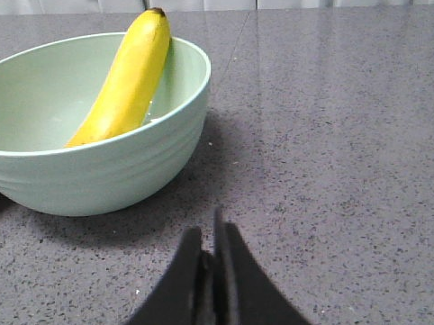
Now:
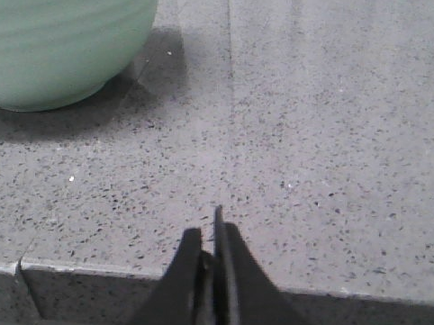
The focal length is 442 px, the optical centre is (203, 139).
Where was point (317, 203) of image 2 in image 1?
out of view
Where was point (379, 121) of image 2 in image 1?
[399, 238]
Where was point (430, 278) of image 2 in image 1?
out of view
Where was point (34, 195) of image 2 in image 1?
[108, 309]
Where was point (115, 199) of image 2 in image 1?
hidden
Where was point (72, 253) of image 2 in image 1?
out of view
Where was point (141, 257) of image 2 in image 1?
out of view
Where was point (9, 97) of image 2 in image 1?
[82, 212]
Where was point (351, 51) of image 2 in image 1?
[375, 149]
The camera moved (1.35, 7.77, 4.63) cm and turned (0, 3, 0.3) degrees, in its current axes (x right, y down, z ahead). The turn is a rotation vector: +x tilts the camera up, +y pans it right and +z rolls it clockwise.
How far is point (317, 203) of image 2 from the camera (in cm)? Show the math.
Same point in image 1: out of view, so can't triangulate
Estimated depth ≈ 21.0 cm
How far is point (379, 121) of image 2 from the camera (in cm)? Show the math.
Same point in image 1: (399, 238)
Lens distortion: small
Without the rotation = (399, 238) rotated by (0, -3, -0.3) degrees = (372, 235)
Shift in y = 235 − 121 = 114 px
Pixels from centre = 235 − 139 = 96 px
Depth = (focal length × move down − pixels from centre × move ahead) / shift = (442 × 7.77 − 96 × 4.63) / 114 = (3434.34 − 444.48) / 114 = 2989.86 / 114 = 26.2 cm
